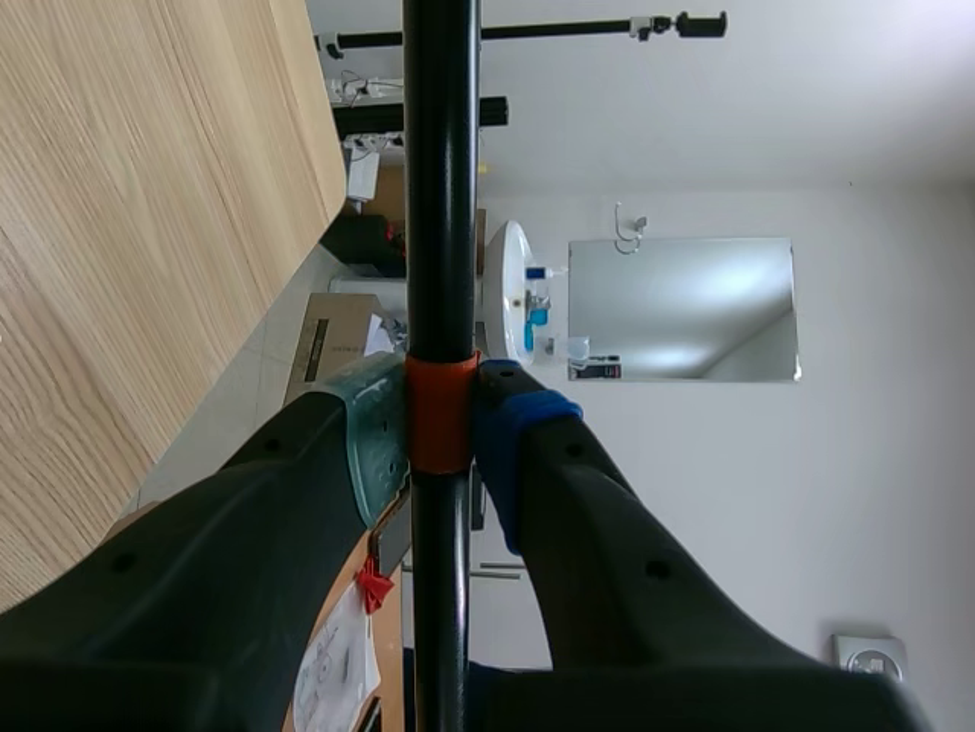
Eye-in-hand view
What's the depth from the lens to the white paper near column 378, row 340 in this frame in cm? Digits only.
210.2
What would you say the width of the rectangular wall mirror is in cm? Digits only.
57.2
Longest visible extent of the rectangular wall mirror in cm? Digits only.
88.3
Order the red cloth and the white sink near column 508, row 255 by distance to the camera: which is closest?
red cloth
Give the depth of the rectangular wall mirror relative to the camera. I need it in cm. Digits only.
241.8
